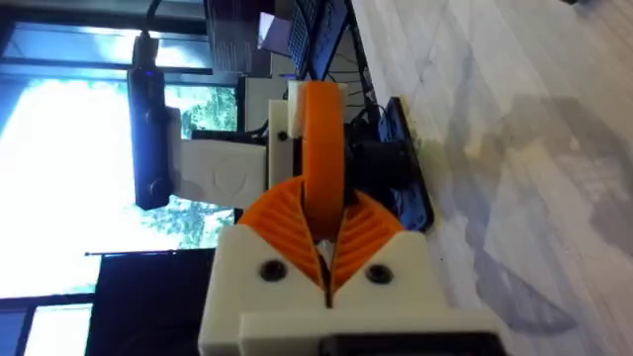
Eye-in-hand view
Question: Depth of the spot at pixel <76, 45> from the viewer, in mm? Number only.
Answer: 2820

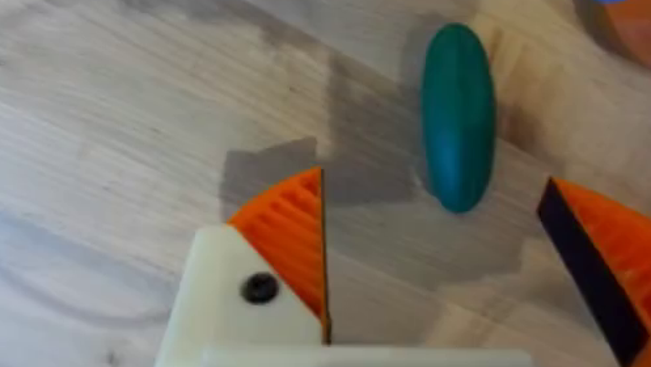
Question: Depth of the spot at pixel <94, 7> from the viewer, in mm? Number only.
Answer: 210

